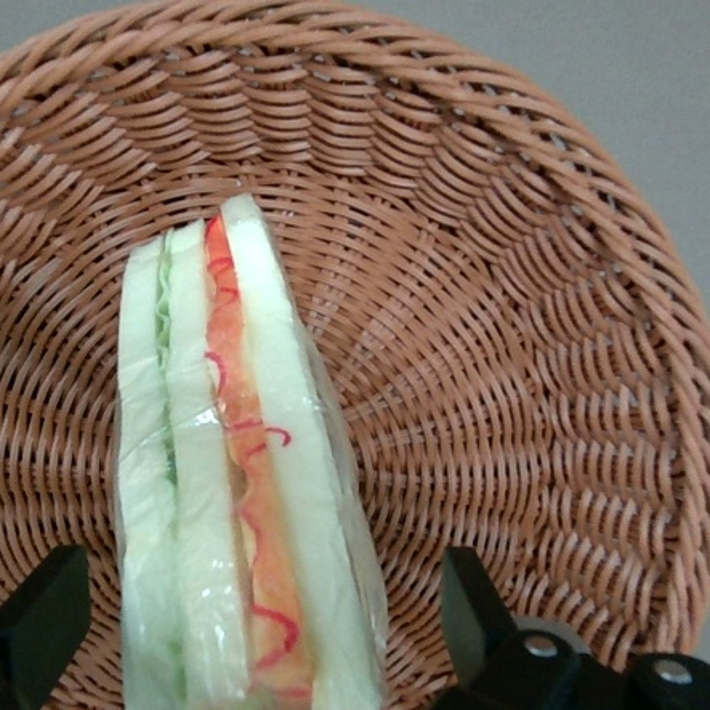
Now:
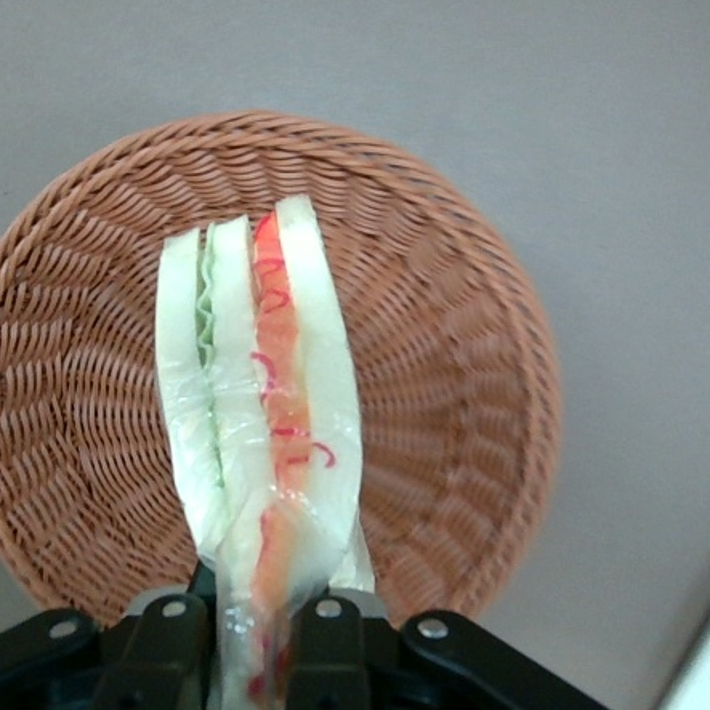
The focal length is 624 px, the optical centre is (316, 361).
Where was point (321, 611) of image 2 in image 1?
on the gripper
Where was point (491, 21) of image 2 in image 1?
out of view
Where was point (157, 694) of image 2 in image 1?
on the gripper
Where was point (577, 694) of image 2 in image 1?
on the gripper
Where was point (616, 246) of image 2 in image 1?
out of view
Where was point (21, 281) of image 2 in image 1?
out of view
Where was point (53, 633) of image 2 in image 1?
on the gripper
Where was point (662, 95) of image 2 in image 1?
out of view
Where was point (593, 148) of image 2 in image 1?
out of view
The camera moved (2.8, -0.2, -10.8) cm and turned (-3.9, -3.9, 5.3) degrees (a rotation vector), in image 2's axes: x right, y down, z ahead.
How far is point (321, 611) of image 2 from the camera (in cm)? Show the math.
Match in image 1: it moves with the camera, so can't triangulate
Depth by eye ≈ 11.6 cm
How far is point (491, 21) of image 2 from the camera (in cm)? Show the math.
Match in image 1: out of view, so can't triangulate
Depth by eye ≈ 31.0 cm
